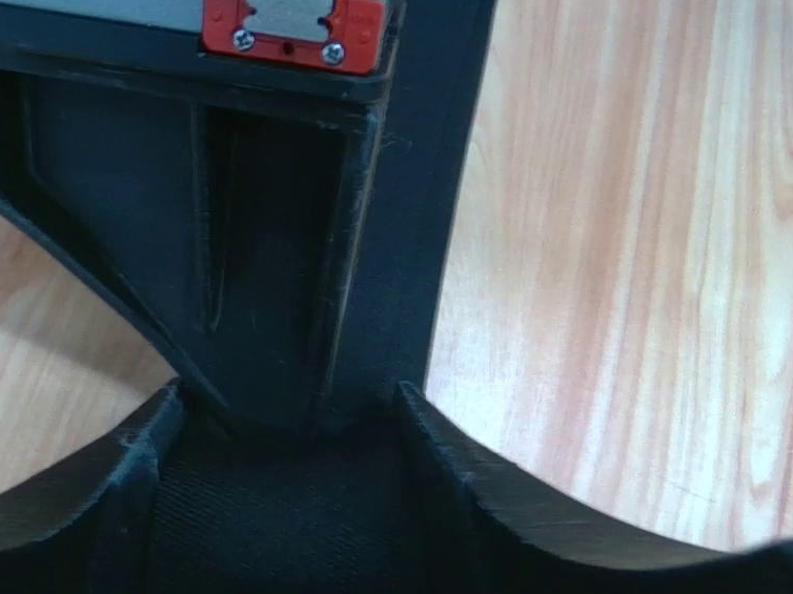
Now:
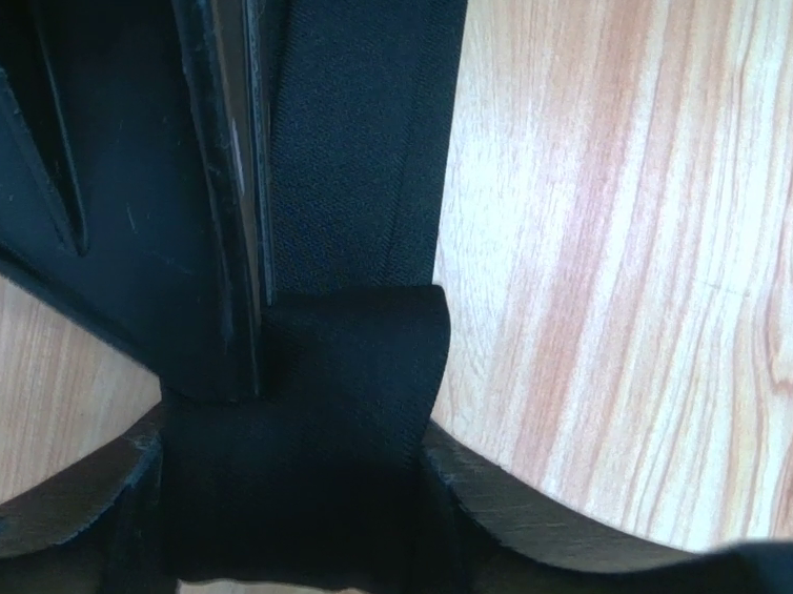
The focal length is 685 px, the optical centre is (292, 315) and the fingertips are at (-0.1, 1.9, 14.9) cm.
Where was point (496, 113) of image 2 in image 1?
[491, 304]
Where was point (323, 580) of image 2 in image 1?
out of view
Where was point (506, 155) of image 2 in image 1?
[498, 343]
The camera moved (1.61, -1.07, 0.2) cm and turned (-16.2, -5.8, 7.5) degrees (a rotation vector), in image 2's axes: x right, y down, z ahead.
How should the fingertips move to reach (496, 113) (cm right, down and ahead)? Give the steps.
Match in image 1: (491, 304)
Lens distortion: small
Corrected for the turn = (491, 304) rotated by (16.2, 5.8, -7.5) degrees = (565, 66)
Parallax in x = 565 - 496 = 69 px
Pixels from centre = 565 - 292 = 273 px
Depth = (focal length * move right - pixels from centre * move ahead) / parallax = (685 * 1.61 - 273 * 0.2) / 69 = (1102.85 - 54.6) / 69 = 1048.25 / 69 = 15.2 cm
Right of the camera = (x - centre x) * depth / focal length = (496 - 292) * 15.2 / 685 = 4.5 cm
Down from the camera = (y - centre y) * depth / focal length = (113 - 315) * 15.2 / 685 = -4.5 cm
From the fingertips = (right, down, depth) - fingertips = (4.5, -4.5, 15.2) - (-0.1, 1.9, 14.9) = (4.6, -6.4, 0.3) cm
Would the fingertips close on that exact spot? no
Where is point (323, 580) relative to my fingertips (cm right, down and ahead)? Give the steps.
Match in image 1: out of view, so can't triangulate
Depth by eye ≈ 13.4 cm
Right of the camera = (x - centre x) * depth / focal length = (323 - 292) * 13.4 / 685 = 0.6 cm
Down from the camera = (y - centre y) * depth / focal length = (580 - 315) * 13.4 / 685 = 5.2 cm
From the fingertips = (right, down, depth) - fingertips = (0.6, 5.2, 13.4) - (-0.1, 1.9, 14.9) = (0.7, 3.3, -1.5) cm
Would the fingertips close on that exact spot? maybe
